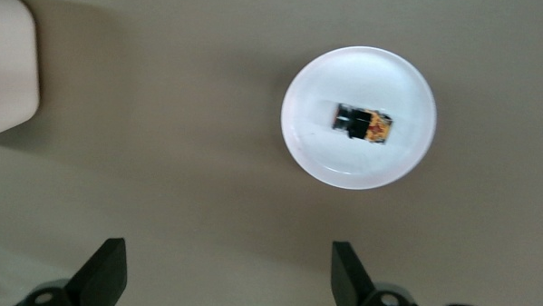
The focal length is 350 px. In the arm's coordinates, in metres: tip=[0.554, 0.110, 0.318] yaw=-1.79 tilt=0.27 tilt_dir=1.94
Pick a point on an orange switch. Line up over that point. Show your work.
Orange switch: at (363, 123)
Going straight down, the gripper lands at: (297, 106)
Gap right in the image: about 0.082 m
Gap up in the image: about -0.014 m
Image right, in the arm's axes = (cos(yaw), sin(yaw)) = (cos(-1.79), sin(-1.79)) = (-0.217, -0.976)
Image up, in the arm's axes = (-sin(yaw), cos(yaw)) = (0.976, -0.217)
Move = gap right * image right + gap up * image up = 0.082 * (-0.217, -0.976) + (-0.014) * (0.976, -0.217) = (-0.031, -0.077) m
New position = tip + move = (0.554, 0.110) + (-0.031, -0.077) = (0.523, 0.033) m
Length of the move = sqrt((-0.031)^2 + (-0.077)^2) = 0.083 m
Lined up before moving (within 0.02 m)? 0.083 >= 0.02, so no
